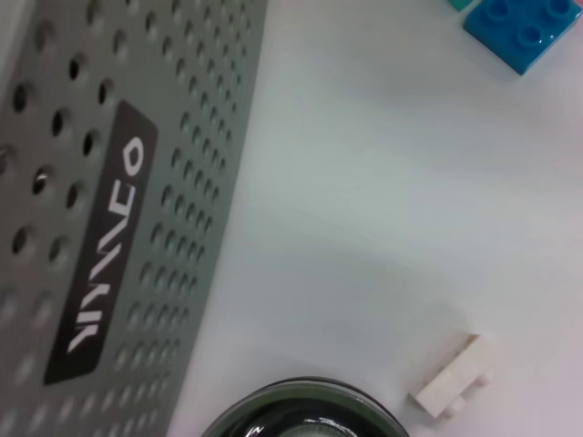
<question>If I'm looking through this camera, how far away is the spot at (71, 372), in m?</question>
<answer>Somewhere near 0.116 meters.</answer>
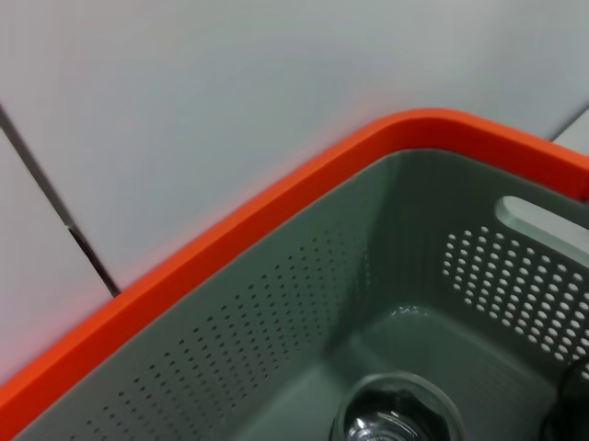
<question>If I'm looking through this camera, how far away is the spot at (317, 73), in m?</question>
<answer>Somewhere near 0.287 meters.</answer>
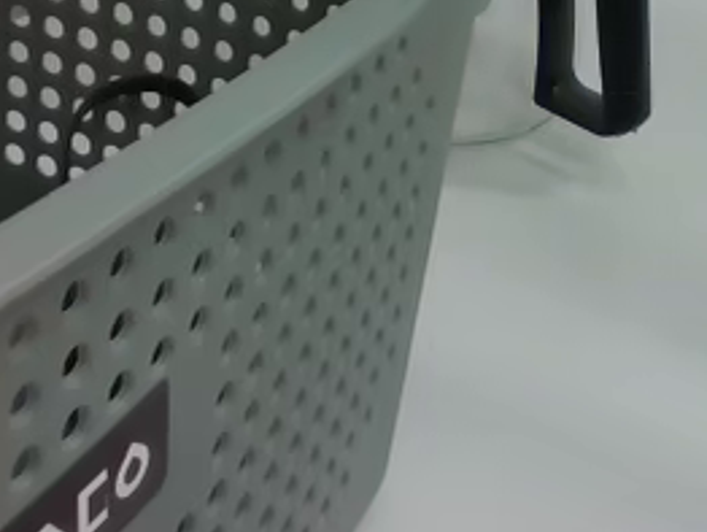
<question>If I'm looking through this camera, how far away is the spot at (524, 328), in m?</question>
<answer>Somewhere near 0.487 meters.</answer>
